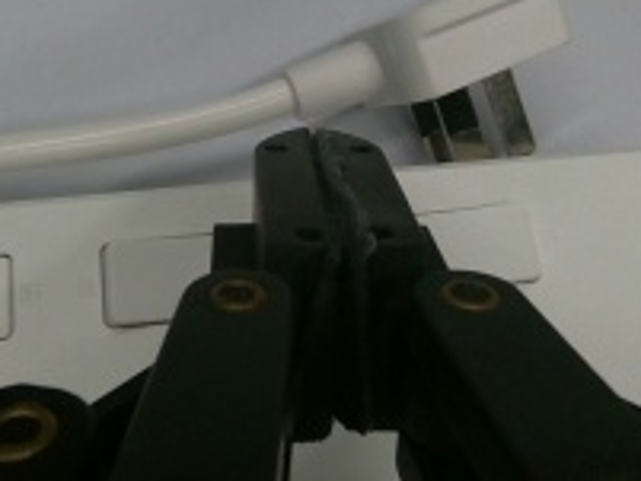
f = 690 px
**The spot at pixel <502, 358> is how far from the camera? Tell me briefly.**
Maybe 6.6 centimetres.

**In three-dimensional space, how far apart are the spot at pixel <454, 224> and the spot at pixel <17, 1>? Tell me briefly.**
Somewhere around 10.7 centimetres.

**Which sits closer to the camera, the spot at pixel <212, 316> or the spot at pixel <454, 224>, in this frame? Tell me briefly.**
The spot at pixel <212, 316>, by the look of it.

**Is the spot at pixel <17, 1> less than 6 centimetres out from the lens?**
no

